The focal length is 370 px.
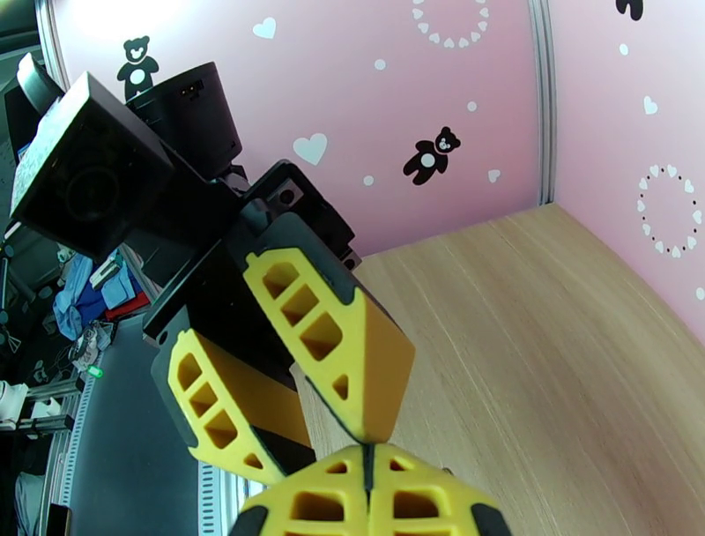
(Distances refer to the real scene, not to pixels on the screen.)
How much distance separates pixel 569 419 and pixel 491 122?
0.65 m

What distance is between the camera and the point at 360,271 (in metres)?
0.77

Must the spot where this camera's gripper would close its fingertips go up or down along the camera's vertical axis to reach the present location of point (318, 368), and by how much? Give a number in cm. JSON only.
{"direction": "up", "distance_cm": 2.5}

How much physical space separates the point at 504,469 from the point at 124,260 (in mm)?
929

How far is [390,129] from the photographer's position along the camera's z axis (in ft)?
2.42

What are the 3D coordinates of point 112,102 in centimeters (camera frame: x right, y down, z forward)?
(-7.2, -5.0, 7.5)

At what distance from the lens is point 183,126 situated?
157mm

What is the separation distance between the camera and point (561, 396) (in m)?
0.45

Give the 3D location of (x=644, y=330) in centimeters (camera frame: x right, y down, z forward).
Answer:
(48.1, 9.0, 49.1)

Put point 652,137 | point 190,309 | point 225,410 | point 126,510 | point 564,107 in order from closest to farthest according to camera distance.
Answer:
point 225,410 < point 190,309 < point 126,510 < point 652,137 < point 564,107

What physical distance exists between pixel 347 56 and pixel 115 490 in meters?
0.91

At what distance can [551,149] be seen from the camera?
797mm

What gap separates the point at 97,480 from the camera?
1.429 ft

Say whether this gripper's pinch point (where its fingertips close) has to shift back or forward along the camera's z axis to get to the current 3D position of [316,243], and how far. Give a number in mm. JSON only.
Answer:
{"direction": "forward", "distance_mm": 19}

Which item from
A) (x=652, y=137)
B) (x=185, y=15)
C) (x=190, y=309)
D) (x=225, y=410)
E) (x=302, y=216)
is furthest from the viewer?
(x=185, y=15)

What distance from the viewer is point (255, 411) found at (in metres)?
0.10

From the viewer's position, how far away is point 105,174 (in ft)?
0.26

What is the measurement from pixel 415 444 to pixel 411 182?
0.56 metres

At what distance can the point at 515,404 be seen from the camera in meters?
0.47

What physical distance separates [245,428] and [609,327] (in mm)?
619

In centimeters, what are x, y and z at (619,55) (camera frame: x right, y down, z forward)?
(47.3, -41.4, 45.4)

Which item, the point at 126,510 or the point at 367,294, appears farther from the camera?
the point at 126,510

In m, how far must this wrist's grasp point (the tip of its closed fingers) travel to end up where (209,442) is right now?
0.05

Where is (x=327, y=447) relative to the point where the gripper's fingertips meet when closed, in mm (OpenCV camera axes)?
(-55, 185, 382)

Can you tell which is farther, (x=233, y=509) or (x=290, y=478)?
(x=233, y=509)

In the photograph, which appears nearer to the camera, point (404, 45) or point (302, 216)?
point (302, 216)

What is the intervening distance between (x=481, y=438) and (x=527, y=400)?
0.09 meters
